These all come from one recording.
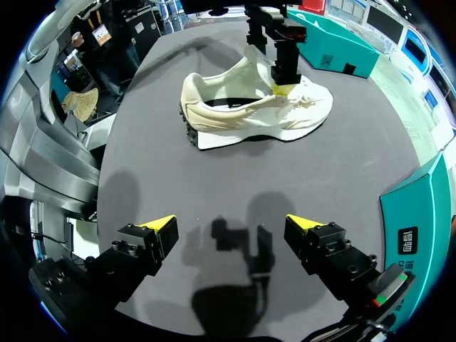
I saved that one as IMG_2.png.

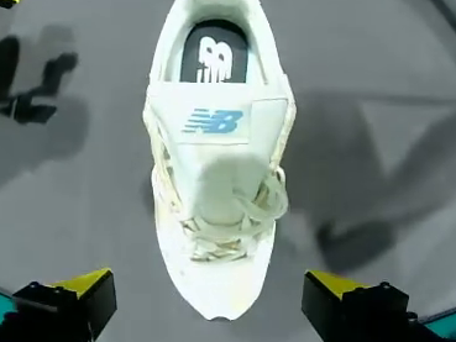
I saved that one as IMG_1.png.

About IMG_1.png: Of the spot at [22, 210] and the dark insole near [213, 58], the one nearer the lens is the dark insole near [213, 58].
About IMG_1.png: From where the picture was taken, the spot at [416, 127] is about 10.2 in away.
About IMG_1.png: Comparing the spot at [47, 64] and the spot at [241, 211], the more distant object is the spot at [47, 64].
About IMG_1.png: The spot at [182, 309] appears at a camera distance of 10.1 in.
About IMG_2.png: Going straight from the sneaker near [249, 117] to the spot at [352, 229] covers 10.3 in.
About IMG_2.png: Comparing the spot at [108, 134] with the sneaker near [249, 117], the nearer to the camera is the sneaker near [249, 117].
